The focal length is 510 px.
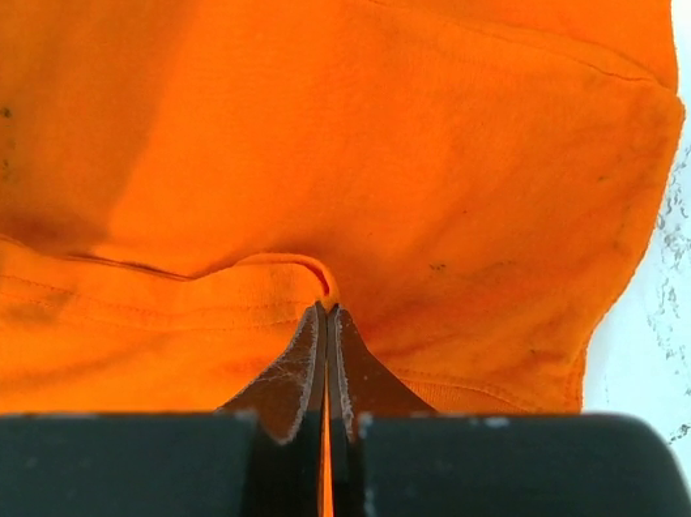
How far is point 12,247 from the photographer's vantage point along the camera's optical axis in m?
0.184

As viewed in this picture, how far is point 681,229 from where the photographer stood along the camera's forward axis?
0.170 metres

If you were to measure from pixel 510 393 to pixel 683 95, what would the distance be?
0.368ft

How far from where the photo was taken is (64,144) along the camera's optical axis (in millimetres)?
186

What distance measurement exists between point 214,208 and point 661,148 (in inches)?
5.66

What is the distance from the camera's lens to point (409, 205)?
0.553ft

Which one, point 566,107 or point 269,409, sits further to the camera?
point 566,107

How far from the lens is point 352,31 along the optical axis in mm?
171

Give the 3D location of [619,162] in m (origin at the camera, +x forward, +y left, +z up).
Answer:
(0.157, -0.084, 0.030)

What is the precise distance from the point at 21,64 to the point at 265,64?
0.094 metres

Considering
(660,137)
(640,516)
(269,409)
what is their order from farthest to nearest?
(660,137) → (269,409) → (640,516)

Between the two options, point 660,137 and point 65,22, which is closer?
point 660,137

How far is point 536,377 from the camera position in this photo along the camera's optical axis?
16.1 centimetres

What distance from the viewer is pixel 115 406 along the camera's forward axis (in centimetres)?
18.2

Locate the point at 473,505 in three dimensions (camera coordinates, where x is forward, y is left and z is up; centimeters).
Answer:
(3.1, -0.8, -1.5)

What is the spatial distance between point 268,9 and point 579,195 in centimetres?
12.1

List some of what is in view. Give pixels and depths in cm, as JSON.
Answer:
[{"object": "orange t-shirt", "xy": [442, 133], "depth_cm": 16.4}]

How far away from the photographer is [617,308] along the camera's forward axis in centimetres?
17.4
